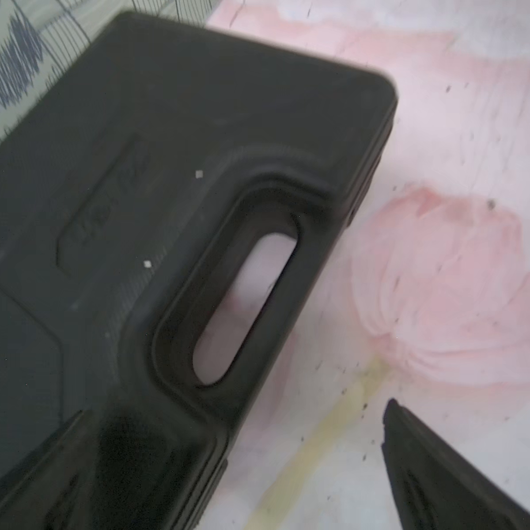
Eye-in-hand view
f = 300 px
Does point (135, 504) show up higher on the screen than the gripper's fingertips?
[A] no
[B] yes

[A]

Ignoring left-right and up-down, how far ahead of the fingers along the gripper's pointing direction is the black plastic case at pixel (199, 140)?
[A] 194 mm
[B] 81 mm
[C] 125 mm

[B]

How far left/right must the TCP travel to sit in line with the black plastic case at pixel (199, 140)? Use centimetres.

left: 1.9 cm

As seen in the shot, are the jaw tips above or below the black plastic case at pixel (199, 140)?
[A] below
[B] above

[A]

